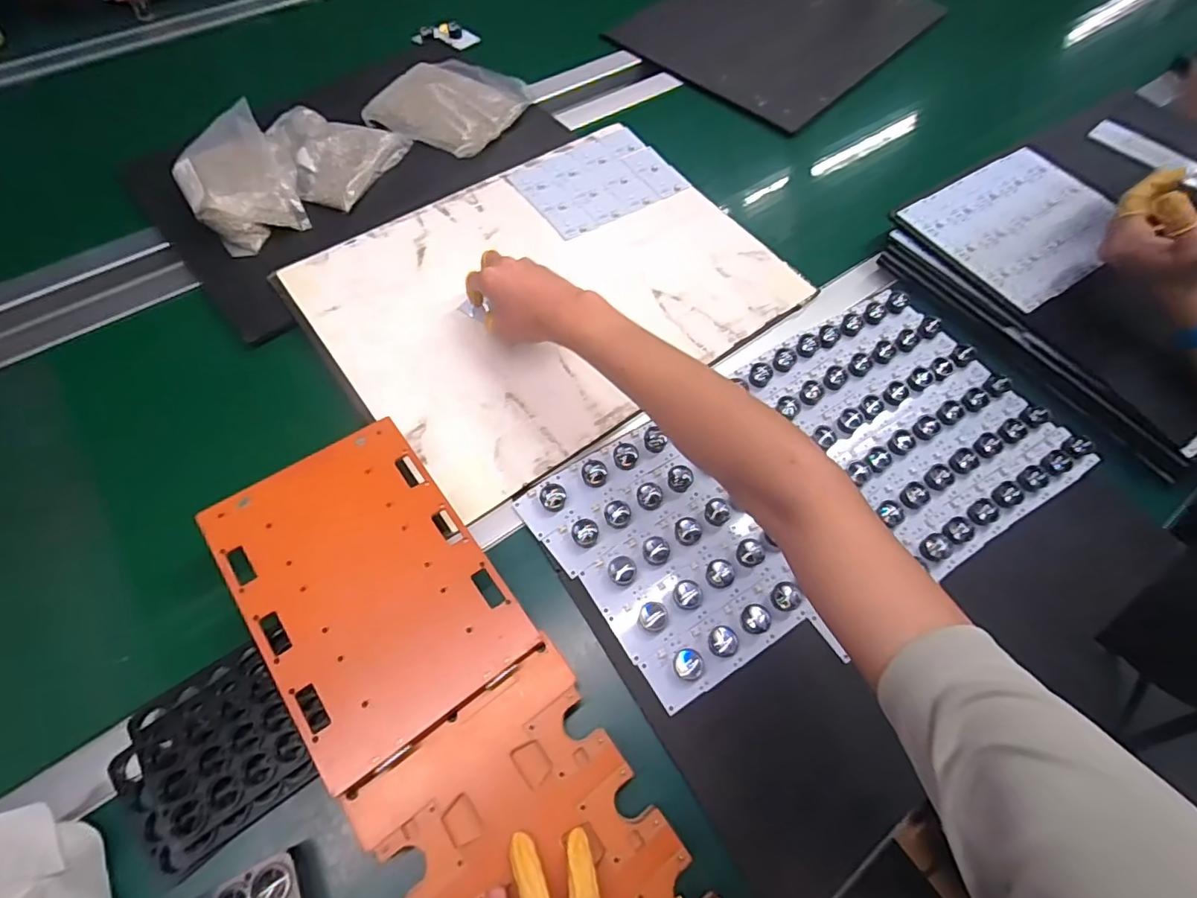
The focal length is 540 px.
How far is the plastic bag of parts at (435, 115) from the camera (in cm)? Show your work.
Endpoints: (362, 117), (530, 101)
Actual size ≈ 22.8 cm
Size in the image = √((530 - 362)² + (117 - 101)²) = 169 px
Depth = focal length × actual size / size in the image = 540 × 22.8 / 169 = 72.9 cm
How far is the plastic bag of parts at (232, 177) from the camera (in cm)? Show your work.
Endpoints: (221, 113), (303, 231)
Actual size ≈ 16.6 cm
Size in the image = √((303 - 221)² + (231 - 113)²) = 144 px
Depth = focal length × actual size / size in the image = 540 × 16.6 / 144 = 62.2 cm
